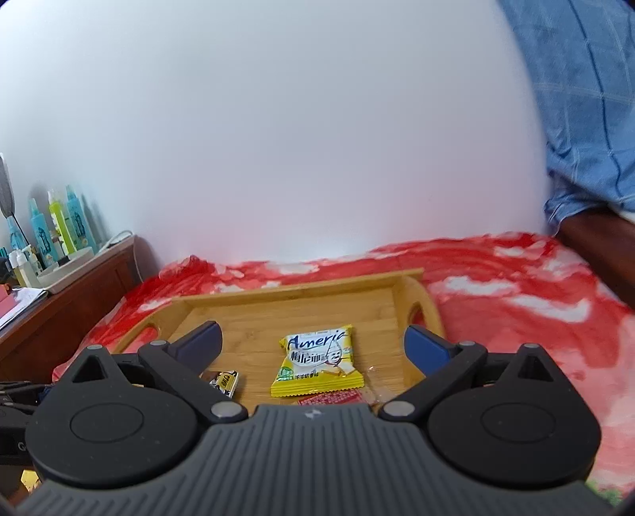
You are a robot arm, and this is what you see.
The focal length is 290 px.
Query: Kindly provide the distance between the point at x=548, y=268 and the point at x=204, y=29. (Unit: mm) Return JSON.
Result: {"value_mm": 759}
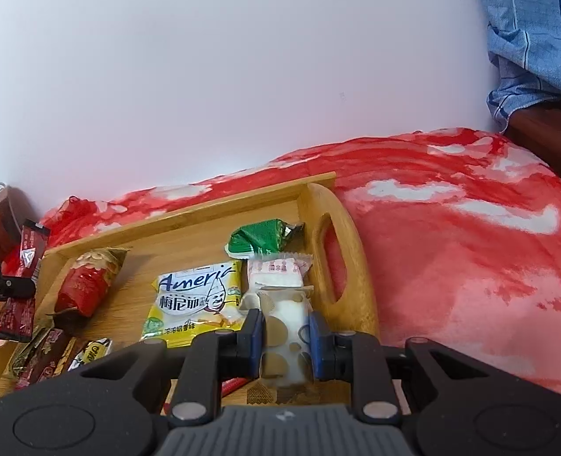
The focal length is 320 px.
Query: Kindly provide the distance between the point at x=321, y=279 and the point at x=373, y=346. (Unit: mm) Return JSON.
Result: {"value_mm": 124}
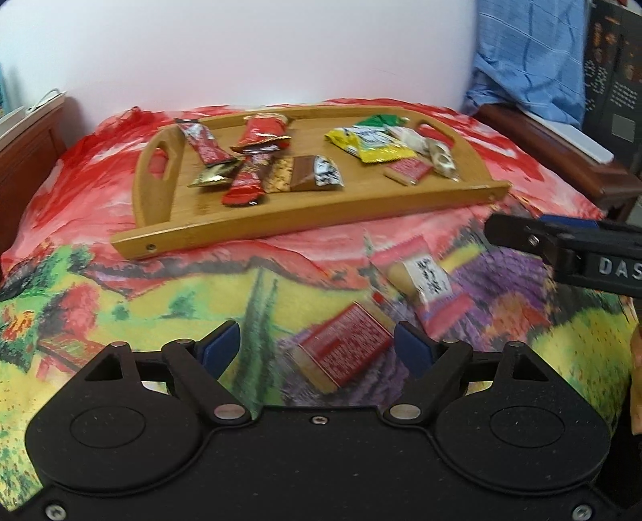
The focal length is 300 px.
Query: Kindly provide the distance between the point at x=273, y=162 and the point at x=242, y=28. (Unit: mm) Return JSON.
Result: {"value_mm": 402}
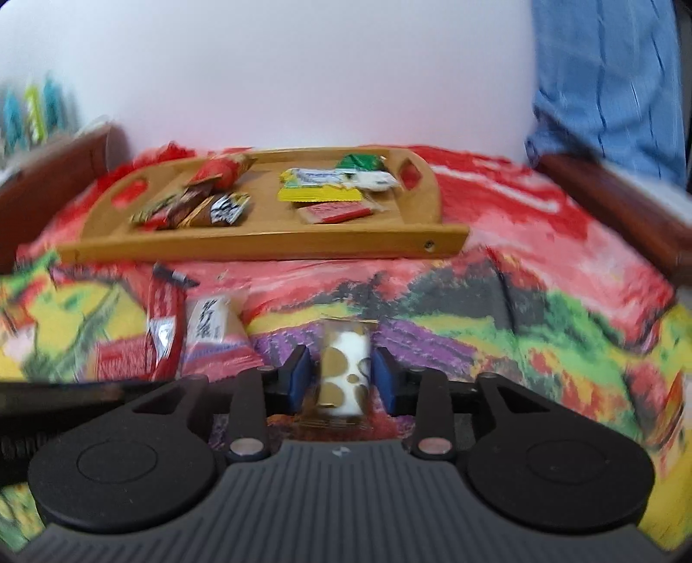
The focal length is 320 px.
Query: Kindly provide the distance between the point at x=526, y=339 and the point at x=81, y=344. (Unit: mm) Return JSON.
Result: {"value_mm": 303}
